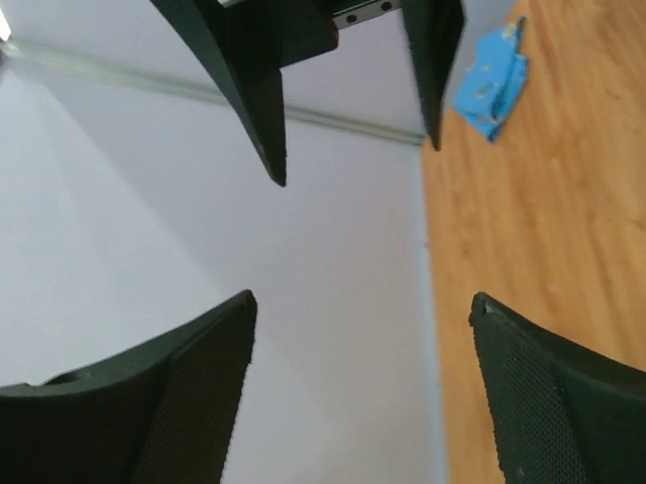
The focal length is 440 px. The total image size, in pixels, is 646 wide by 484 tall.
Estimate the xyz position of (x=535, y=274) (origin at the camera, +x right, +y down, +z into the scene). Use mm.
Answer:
(304, 47, 595)

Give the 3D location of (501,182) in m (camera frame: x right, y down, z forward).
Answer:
(0.303, -0.102, 0.715)

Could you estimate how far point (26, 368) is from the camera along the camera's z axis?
732 mm

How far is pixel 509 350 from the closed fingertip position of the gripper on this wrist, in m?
0.054

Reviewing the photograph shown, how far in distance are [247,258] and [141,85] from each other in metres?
0.484

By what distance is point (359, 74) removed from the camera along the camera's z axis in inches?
38.50

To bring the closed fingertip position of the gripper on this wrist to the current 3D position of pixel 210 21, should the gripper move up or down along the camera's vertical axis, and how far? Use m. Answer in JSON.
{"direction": "up", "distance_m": 0.121}

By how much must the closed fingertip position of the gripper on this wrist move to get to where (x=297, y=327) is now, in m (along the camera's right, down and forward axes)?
(-0.062, 0.145, 0.704)

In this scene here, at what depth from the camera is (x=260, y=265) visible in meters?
0.895

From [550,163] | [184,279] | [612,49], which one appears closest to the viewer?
[612,49]

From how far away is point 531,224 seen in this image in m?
0.618

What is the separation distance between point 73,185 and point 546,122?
2.822ft

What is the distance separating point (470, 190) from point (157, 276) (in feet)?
2.007

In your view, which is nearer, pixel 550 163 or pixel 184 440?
pixel 184 440

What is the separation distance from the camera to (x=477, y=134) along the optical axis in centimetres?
81.8

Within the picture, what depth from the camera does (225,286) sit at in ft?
2.825

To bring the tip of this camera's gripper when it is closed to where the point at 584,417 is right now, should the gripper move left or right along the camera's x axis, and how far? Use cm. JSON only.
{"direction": "right", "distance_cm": 3.0}

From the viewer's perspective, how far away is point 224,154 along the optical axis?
999mm

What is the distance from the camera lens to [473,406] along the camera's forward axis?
702 millimetres

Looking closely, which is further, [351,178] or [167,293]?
[351,178]

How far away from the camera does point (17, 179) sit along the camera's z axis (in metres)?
0.870

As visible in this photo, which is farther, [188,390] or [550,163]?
[550,163]

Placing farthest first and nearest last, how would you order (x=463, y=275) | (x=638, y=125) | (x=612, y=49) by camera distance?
(x=463, y=275)
(x=612, y=49)
(x=638, y=125)

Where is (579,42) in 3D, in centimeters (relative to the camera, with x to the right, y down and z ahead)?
(35.3, -27.5, 56.5)

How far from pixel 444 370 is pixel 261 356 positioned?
13.67 inches

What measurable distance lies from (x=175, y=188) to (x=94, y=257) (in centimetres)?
20.6

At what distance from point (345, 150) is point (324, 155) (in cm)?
5.9
